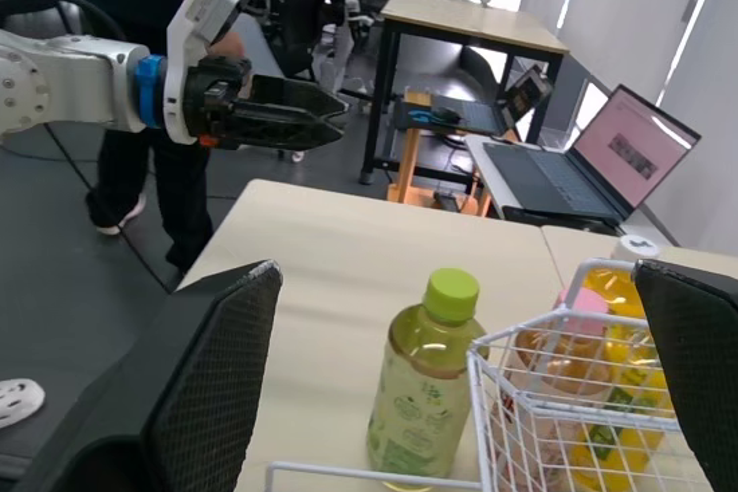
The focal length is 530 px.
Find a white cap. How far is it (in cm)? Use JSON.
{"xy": [631, 248], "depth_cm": 36.3}
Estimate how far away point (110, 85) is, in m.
0.35
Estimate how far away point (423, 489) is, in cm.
35.3
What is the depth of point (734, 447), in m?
0.07
